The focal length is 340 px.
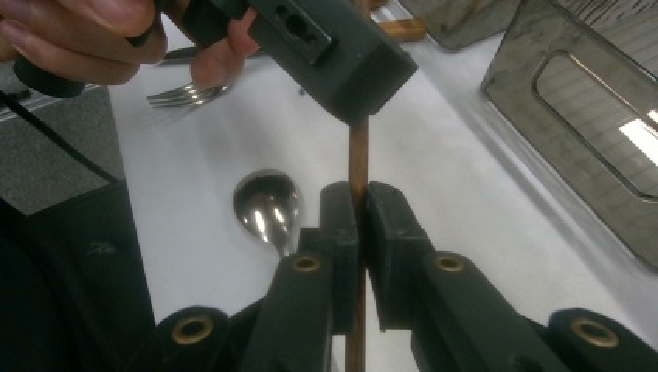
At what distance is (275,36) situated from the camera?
91 mm

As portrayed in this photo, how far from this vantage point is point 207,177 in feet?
0.690

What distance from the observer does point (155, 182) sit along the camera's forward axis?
0.689 ft

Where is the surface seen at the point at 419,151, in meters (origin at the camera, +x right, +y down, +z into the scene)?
(0.058, -0.022, 0.214)

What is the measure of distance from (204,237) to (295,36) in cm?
14.0

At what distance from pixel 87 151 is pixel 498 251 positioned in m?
1.180

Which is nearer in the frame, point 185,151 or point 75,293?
point 185,151

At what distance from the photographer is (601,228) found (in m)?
0.187

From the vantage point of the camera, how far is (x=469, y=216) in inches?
7.61

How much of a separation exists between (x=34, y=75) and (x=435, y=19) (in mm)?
239

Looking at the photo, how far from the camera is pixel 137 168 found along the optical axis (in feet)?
0.706

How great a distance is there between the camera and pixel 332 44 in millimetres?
84

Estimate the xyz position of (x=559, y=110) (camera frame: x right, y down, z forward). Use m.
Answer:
(0.125, -0.041, 0.182)

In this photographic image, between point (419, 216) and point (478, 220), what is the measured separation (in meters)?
0.033

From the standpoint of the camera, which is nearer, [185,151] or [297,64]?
[297,64]

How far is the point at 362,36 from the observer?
83 millimetres

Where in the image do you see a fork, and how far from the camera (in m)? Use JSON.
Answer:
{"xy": [182, 95], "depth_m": 0.237}
